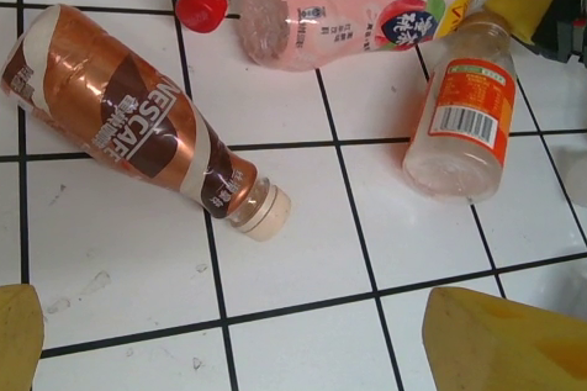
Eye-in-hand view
Given the brown Nescafe bottle at pixel (70, 73) and the pink-labelled bottle at pixel (308, 15), the object closer to the gripper's fingertips is the brown Nescafe bottle.
The pink-labelled bottle at pixel (308, 15) is placed, relative to the red cap at pixel (201, 6), to the right in this shot.
In this shot, the vertical image direction of the brown Nescafe bottle at pixel (70, 73) with respect to the red cap at pixel (201, 6) is down.
